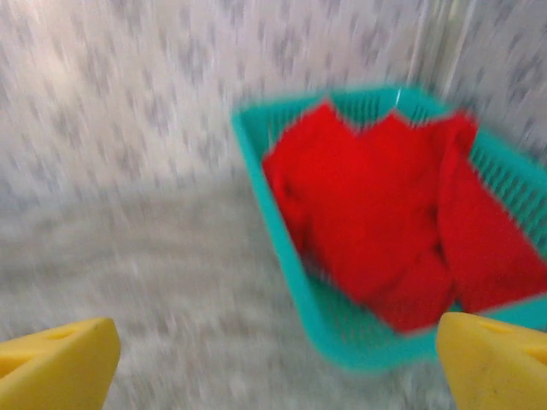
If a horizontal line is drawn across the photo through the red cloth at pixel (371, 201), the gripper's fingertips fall below it.
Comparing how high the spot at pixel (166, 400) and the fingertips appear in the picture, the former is lower.
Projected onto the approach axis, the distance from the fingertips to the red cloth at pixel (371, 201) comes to 10.1in.
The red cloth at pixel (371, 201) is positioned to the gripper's right.
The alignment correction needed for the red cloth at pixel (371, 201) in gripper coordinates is 4.1in right and 3.0in down.
